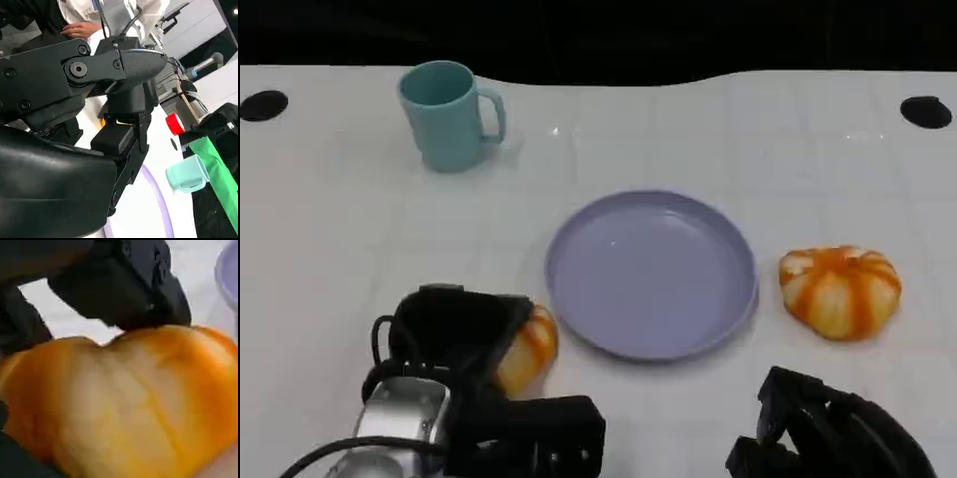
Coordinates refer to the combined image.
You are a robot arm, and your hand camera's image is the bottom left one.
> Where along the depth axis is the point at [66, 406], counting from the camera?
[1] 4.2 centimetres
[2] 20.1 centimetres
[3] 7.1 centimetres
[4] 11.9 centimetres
[4] 11.9 centimetres
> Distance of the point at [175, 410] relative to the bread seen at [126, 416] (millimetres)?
15 millimetres
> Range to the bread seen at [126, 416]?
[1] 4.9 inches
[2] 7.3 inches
[1] 4.9 inches
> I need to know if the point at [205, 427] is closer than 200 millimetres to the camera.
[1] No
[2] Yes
[2] Yes
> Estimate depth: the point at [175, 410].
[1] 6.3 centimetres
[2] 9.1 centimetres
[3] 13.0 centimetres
[3] 13.0 centimetres
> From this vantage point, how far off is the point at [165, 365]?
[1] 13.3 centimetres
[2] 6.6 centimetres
[1] 13.3 centimetres
